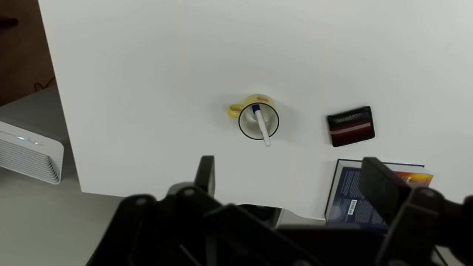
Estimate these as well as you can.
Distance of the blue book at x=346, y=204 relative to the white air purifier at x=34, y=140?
roughly 117.1 centimetres

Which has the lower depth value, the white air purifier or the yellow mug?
The yellow mug, I think.

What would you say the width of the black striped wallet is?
Roughly 10.8 centimetres.

